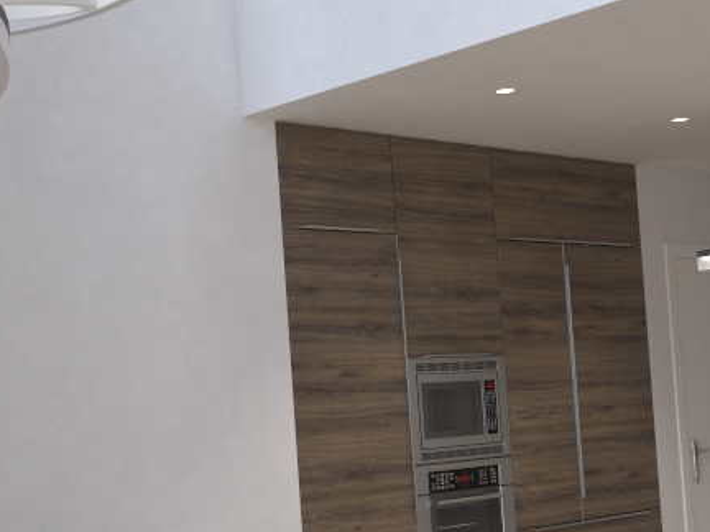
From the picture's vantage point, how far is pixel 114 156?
496cm

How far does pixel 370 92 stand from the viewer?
511 centimetres

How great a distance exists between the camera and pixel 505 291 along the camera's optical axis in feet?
20.5

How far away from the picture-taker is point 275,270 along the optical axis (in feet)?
17.6

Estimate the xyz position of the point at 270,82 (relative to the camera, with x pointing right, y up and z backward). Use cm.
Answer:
(-30, 65, -525)

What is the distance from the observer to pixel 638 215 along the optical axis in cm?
697

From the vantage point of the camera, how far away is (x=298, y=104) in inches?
205

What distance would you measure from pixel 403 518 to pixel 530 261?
1.36m

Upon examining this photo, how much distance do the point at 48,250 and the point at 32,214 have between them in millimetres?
125

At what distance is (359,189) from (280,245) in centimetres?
48

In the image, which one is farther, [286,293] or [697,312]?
[697,312]

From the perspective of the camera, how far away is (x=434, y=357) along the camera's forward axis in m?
5.88

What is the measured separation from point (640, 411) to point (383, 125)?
2063 millimetres

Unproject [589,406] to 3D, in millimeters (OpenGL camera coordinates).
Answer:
(1061, -636, -6544)

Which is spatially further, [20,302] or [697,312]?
[697,312]

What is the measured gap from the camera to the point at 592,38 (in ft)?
14.9

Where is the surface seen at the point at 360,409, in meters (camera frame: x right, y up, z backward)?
(0.02, -0.55, -5.58)

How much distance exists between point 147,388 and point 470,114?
5.40 feet

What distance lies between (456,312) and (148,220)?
5.04 ft

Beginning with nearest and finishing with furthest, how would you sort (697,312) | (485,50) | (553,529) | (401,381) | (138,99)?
(485,50) < (138,99) < (401,381) < (553,529) < (697,312)

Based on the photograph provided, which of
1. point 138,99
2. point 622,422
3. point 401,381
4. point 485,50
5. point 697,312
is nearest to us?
point 485,50

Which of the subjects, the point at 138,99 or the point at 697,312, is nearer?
the point at 138,99

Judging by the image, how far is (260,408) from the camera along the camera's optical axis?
17.2 ft
